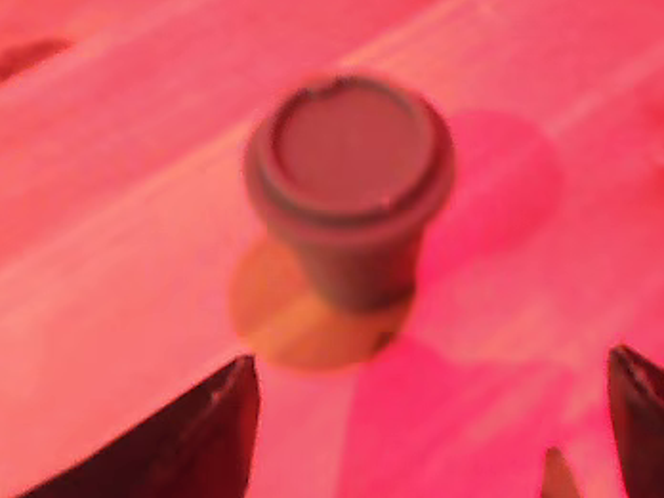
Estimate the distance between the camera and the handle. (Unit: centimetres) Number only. handle not visible
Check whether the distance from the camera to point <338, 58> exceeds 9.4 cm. yes
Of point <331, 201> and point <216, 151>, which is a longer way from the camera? point <216, 151>
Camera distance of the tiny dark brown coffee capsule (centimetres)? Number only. 13.6
